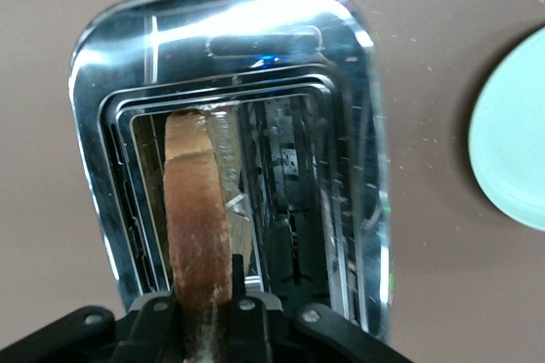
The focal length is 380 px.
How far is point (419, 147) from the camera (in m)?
0.358
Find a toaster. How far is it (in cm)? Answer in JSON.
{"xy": [266, 53], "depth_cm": 16.7}
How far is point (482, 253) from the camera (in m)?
0.381
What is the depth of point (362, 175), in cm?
18.0
